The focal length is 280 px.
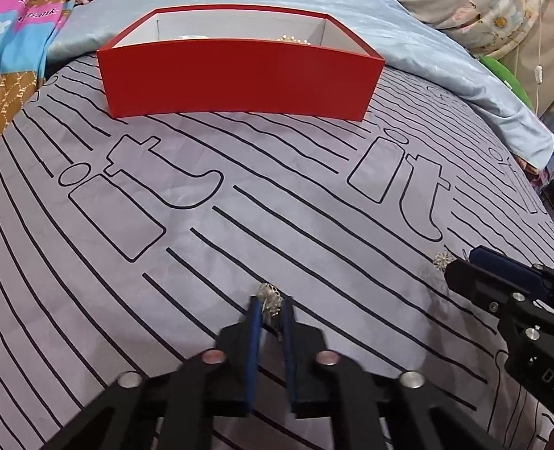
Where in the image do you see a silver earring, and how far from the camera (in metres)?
[269, 302], 0.128 metres

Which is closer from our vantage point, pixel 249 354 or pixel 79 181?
pixel 249 354

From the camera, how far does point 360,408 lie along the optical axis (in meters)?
0.054

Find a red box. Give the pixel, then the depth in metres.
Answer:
(239, 77), 0.188 metres

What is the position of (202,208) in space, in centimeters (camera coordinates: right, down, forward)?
(-4.3, -1.0, 15.5)

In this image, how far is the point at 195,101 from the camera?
0.200 m

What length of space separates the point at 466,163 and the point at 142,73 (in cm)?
31.2

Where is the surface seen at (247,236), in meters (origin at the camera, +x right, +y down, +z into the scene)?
(-0.016, 0.006, 0.149)

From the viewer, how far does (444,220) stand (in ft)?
0.592

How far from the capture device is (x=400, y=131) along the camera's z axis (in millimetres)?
238

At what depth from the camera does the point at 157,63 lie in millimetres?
165

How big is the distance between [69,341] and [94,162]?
0.414 feet

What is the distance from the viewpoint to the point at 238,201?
0.528 ft

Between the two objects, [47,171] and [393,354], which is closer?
[393,354]

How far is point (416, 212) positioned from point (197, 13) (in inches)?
13.39

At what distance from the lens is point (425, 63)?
0.351 m

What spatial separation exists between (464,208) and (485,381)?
0.138m

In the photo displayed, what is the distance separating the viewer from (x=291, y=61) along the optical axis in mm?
180

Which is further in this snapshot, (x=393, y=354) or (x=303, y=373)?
(x=393, y=354)
